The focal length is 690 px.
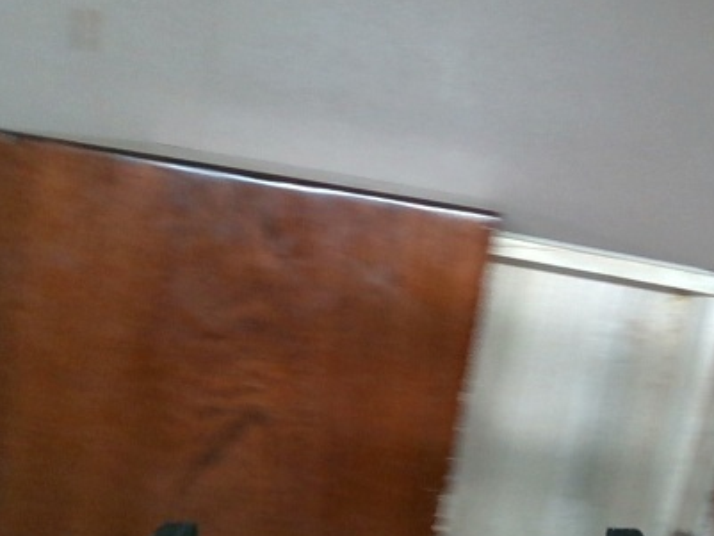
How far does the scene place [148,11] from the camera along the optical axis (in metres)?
0.537

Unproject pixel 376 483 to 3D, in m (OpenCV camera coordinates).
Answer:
(0.010, 0.107, 0.342)

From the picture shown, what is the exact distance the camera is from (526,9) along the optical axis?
498 millimetres

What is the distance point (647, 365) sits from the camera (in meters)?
0.408

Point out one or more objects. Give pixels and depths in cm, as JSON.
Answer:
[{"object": "box", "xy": [212, 417], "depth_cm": 34.9}]

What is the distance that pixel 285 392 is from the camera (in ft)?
1.122

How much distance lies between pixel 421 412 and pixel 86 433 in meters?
0.167

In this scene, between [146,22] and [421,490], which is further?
[146,22]

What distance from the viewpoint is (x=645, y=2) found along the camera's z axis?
48.5cm

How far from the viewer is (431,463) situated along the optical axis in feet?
1.104

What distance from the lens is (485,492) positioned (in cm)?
43.1

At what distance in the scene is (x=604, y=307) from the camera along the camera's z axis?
1.322ft

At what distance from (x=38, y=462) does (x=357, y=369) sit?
16.8 cm

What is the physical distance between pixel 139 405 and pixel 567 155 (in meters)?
0.342

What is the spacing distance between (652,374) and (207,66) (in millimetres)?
387

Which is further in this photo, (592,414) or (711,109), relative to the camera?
(711,109)

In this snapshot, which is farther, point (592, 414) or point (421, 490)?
point (592, 414)

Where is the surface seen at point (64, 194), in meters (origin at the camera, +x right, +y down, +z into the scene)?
(-0.135, -0.034, 0.343)
